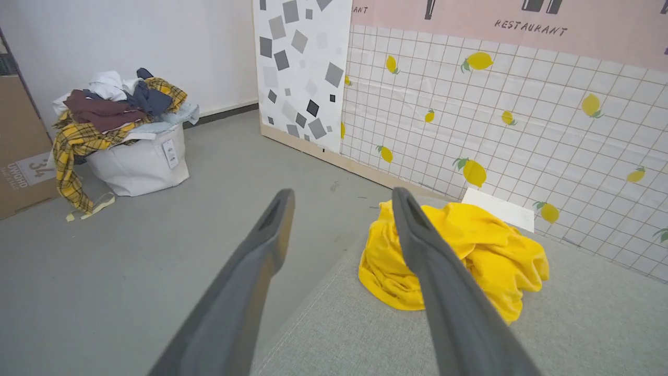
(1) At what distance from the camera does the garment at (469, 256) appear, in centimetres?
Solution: 28.8 cm.
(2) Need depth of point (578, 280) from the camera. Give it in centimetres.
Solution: 33.8 cm.
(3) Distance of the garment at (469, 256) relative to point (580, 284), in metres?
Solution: 0.194 m.
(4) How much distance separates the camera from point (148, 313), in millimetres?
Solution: 639 mm.
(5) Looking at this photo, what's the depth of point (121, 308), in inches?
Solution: 25.2 in.
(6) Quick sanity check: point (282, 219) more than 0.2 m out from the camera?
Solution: No.
